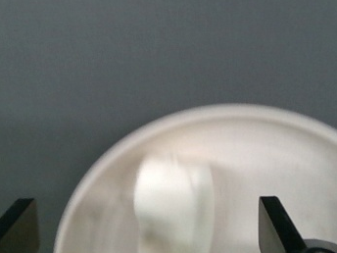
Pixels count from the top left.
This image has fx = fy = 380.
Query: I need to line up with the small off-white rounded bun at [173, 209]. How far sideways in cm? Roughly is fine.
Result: right 1 cm
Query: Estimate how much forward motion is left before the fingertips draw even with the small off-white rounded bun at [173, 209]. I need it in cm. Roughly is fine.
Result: 4 cm
